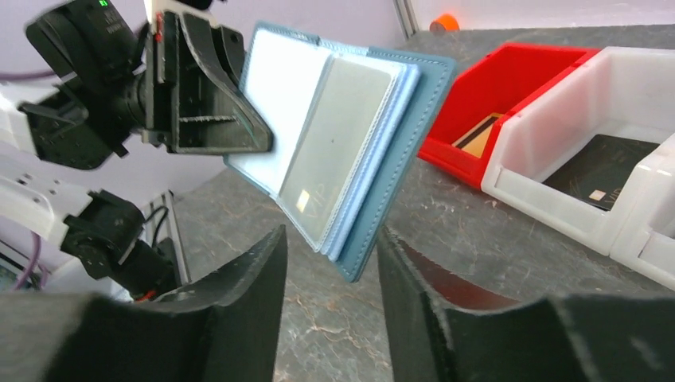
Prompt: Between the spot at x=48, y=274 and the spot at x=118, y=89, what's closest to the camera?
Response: spot at x=118, y=89

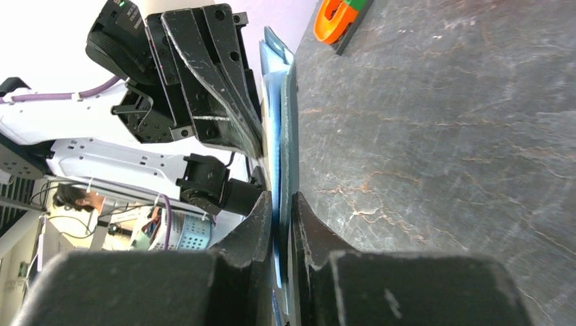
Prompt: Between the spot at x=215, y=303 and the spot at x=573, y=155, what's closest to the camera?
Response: spot at x=215, y=303

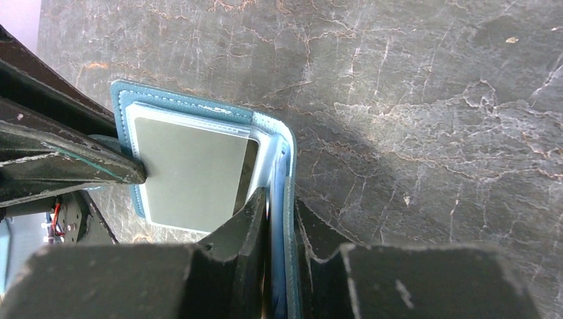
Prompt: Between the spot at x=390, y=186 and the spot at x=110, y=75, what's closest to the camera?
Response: spot at x=390, y=186

